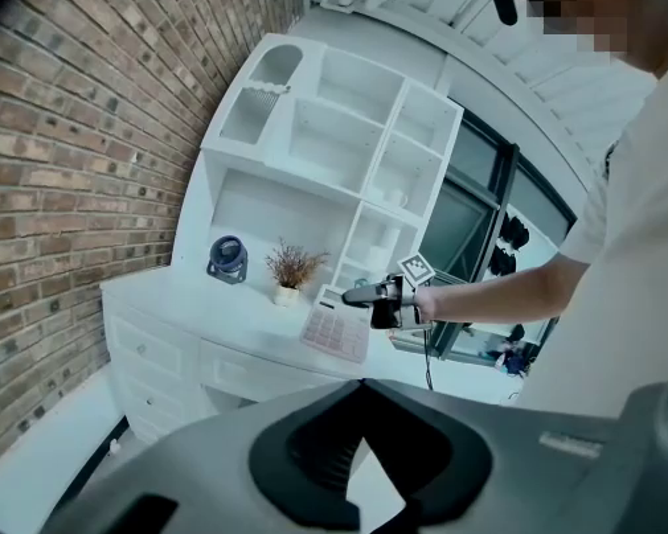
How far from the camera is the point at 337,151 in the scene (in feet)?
3.170

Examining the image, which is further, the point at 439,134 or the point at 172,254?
the point at 439,134

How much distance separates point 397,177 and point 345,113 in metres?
0.429

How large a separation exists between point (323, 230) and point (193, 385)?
868 mm

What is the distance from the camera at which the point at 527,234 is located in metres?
1.441

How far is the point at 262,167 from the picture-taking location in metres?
0.787

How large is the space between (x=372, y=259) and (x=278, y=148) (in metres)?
0.627

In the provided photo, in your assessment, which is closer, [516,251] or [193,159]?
[193,159]

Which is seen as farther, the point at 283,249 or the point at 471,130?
the point at 471,130

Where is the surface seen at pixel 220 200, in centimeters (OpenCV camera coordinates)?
(-61.5, -36.6, 100.3)

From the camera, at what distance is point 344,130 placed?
0.853 meters

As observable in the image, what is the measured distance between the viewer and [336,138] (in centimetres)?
95.0

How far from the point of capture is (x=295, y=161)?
964mm

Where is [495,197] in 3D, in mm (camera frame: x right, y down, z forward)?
(1384, -642, 1391)

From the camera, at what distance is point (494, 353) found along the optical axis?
1764mm

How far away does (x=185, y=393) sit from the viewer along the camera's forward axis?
462 millimetres

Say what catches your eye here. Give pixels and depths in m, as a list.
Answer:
- small blue fan (226, 258): 0.813 m
- calculator (336, 328): 0.352 m

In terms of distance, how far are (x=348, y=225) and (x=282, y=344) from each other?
2.374 feet
